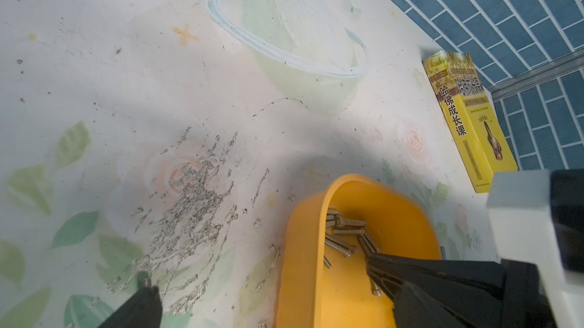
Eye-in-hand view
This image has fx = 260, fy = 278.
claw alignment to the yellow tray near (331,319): 2.1 inches to the right and 6.4 inches down
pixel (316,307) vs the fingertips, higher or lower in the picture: lower
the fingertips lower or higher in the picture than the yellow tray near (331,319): higher
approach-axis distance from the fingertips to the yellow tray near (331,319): 3.3 inches
